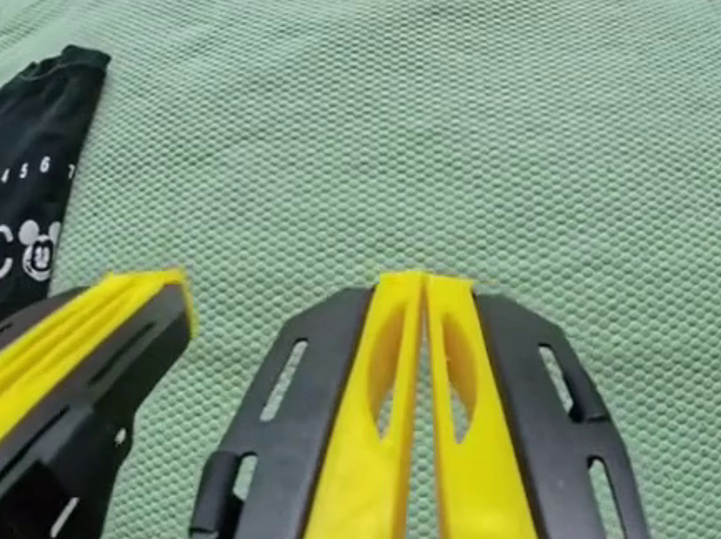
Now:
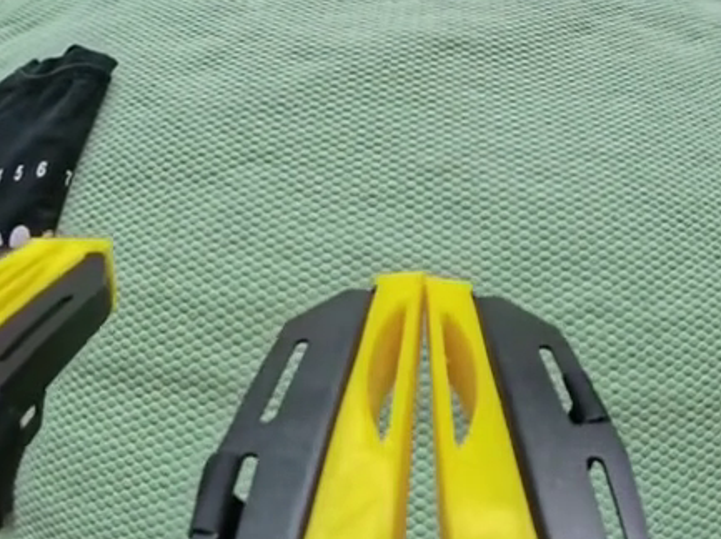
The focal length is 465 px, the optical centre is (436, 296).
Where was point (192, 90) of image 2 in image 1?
[185, 77]
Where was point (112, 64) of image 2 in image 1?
[106, 59]
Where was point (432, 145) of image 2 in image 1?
[421, 110]
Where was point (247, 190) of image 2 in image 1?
[242, 168]
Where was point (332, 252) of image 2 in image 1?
[326, 220]
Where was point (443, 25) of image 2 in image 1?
out of view
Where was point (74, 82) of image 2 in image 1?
[70, 80]
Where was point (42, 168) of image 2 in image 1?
[45, 164]
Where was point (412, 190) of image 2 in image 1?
[402, 155]
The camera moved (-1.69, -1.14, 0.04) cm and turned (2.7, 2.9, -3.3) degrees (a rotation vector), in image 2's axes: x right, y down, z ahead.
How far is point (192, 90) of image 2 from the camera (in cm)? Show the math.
In image 1: (185, 77)
Lens distortion: too large to triangulate
Depth by eye ≈ 32.5 cm
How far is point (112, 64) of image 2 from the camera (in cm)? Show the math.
In image 1: (106, 59)
Lens distortion: too large to triangulate
Depth by eye ≈ 30.8 cm
